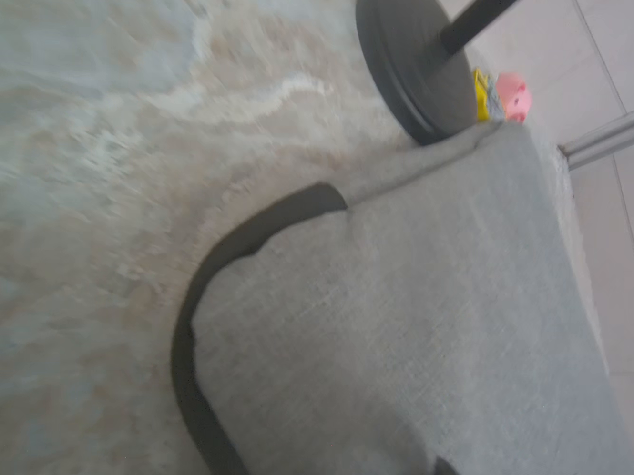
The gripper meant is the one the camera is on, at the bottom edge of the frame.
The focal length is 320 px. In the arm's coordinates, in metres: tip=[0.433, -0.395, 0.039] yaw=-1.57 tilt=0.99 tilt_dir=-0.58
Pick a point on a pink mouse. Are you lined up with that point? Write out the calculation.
Pink mouse: pixel (513, 92)
Where the gripper would land, going straight down: (295, 453)
Offset right in the picture ~ 0.193 m
Offset up in the picture ~ 0.256 m
Picture right, in the arm's axes = (cos(yaw), sin(yaw)) = (cos(-1.57), sin(-1.57)) = (0.001, -1.000)
Picture up, in the arm's axes = (-sin(yaw), cos(yaw)) = (1.000, 0.001)
Move = offset right * picture right + offset up * picture up = 0.193 * (0.001, -1.000) + 0.256 * (1.000, 0.001) = (0.256, -0.193) m
New position = tip + move = (0.433, -0.395) + (0.256, -0.193) = (0.689, -0.588) m
Distance to move = sqrt(0.256**2 + (-0.193)**2) = 0.321 m
Lined up (within 0.02 m)? 0.321 >= 0.02, so no
